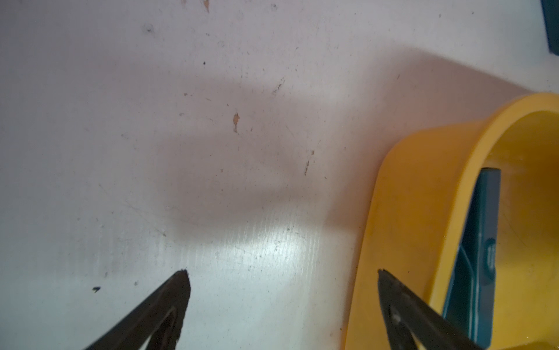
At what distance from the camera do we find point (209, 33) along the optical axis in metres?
0.113

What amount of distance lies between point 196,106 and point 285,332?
163mm

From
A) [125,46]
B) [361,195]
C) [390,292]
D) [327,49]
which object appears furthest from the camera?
[361,195]

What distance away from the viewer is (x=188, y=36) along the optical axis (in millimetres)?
110

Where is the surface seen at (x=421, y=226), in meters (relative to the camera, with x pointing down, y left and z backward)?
(0.025, -0.070, -0.097)

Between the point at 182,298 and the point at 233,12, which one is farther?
the point at 233,12

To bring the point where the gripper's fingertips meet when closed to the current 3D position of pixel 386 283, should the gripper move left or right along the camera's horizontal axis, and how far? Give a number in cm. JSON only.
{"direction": "right", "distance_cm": 4.7}

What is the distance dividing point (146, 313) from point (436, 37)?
9.38 inches

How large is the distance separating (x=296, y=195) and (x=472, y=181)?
0.295 ft

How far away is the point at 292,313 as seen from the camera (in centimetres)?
14.9

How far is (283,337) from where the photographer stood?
14.9 cm

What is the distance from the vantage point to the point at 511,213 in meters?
0.196

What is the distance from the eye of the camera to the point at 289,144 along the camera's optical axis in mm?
133

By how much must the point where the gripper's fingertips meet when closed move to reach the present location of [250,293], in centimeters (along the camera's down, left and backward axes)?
(3.0, 2.1, -4.3)

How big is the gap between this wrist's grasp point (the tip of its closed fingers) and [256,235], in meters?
0.043

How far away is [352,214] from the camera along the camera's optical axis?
0.497 ft

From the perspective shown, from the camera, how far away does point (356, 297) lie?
14.5cm

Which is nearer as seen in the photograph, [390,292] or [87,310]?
[390,292]

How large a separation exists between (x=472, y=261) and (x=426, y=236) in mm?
78

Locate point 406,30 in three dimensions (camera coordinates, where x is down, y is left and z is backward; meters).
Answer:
(-0.099, -0.094, -0.145)

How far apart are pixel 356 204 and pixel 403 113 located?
7.6 cm

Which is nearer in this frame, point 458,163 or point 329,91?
point 458,163

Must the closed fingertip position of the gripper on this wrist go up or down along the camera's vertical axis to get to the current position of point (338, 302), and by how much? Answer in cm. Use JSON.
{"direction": "down", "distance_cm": 4.8}

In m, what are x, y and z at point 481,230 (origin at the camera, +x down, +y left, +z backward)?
(0.038, -0.138, -0.134)

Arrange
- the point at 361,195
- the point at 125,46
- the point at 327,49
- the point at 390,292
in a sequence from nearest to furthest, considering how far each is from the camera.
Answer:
the point at 390,292 → the point at 125,46 → the point at 327,49 → the point at 361,195

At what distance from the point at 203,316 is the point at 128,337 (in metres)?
0.083

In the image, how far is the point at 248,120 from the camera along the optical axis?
12.4 cm
